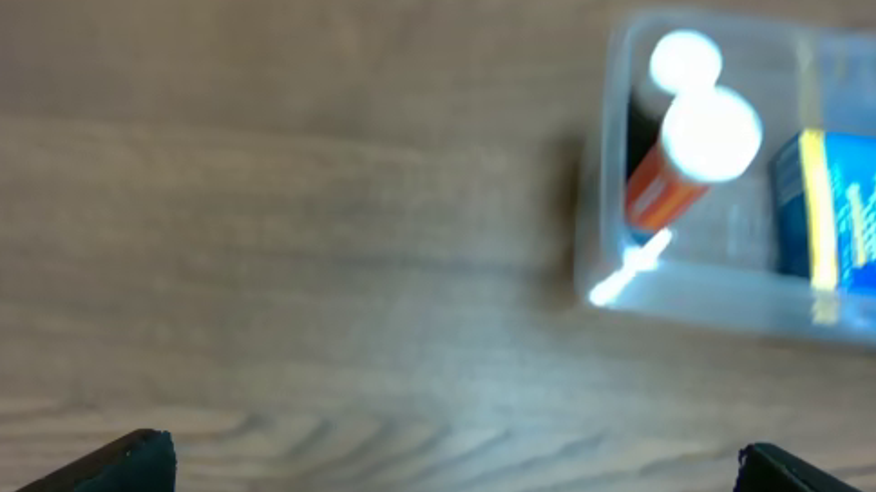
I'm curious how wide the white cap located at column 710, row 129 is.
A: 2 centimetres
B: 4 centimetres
B: 4 centimetres
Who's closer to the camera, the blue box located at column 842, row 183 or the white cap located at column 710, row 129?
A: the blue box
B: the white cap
B: the white cap
